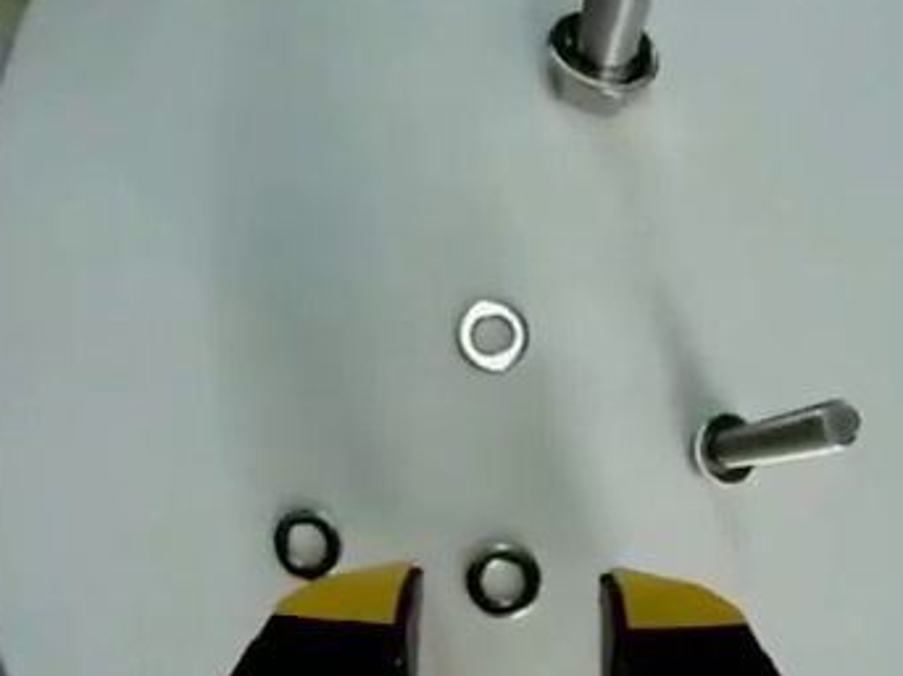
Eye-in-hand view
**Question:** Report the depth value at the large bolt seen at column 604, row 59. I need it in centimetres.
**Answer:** 15.3 centimetres.

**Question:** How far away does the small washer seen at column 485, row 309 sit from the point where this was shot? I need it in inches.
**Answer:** 6.0 inches.

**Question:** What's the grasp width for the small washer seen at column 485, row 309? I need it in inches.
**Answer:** 0.8 inches.

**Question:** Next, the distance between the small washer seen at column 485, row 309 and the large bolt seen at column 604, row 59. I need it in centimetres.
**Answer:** 8.5 centimetres.

